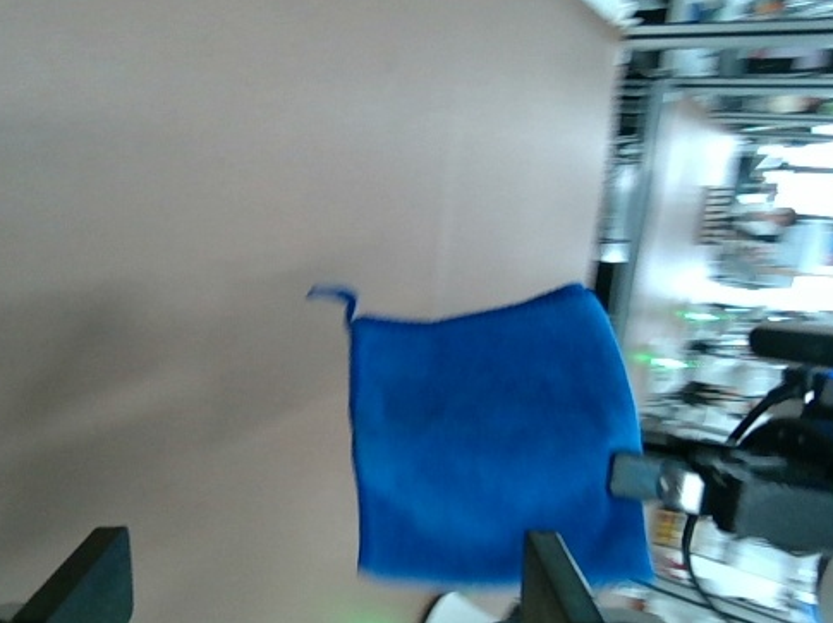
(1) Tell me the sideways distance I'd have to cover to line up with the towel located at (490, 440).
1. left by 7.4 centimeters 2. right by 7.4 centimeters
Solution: 2
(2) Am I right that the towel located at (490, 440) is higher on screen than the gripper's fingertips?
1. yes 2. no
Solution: 1
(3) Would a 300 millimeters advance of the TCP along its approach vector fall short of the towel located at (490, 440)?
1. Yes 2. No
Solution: 2
